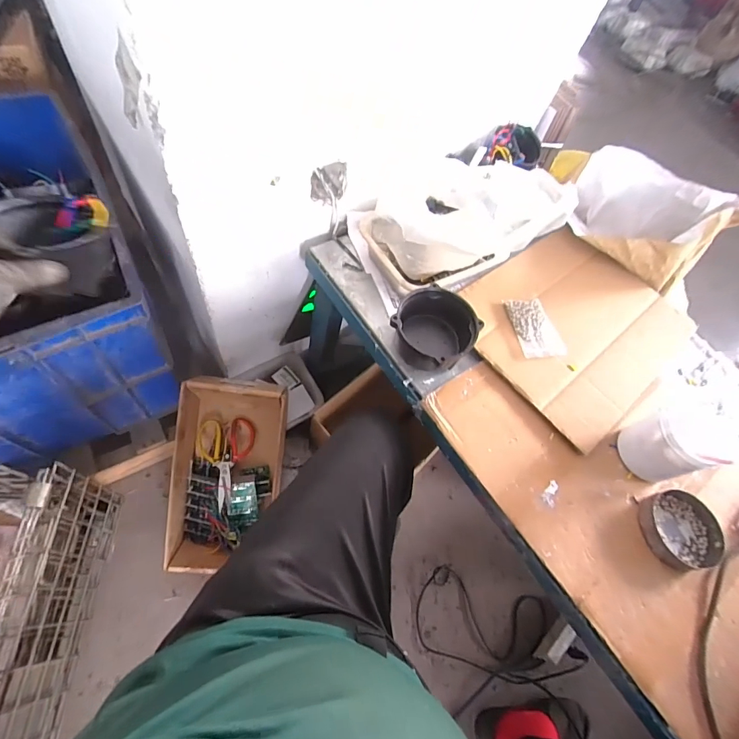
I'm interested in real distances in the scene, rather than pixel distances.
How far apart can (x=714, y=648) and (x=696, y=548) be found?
0.12m

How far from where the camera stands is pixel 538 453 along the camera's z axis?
0.62m

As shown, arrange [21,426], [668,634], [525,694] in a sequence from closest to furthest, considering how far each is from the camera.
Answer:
[668,634] → [21,426] → [525,694]

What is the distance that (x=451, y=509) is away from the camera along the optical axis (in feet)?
3.69

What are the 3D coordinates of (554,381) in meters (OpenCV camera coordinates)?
(0.308, 0.020, 0.677)

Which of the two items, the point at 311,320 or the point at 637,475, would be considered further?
the point at 311,320

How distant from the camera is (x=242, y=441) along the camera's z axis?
0.94 m

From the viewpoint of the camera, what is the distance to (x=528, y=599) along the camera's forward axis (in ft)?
3.37

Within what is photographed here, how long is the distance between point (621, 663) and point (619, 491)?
0.22 m

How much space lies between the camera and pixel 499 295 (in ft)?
2.46

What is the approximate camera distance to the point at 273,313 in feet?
2.94

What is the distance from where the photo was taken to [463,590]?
1.04 metres

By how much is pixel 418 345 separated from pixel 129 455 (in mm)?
748

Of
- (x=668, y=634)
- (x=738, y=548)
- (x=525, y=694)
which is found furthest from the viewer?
(x=525, y=694)

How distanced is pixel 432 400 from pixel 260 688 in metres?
0.41

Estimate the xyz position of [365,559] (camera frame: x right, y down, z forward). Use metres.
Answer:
(-0.005, 0.259, 0.553)

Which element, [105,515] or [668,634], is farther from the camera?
[105,515]

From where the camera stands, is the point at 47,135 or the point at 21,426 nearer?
the point at 21,426

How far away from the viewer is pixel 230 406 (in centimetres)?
93.9

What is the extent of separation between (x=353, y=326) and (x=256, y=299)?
0.836ft

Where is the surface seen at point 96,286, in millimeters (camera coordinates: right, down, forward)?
(-420, -128, 625)

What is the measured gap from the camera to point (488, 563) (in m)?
1.08

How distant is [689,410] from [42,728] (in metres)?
1.18
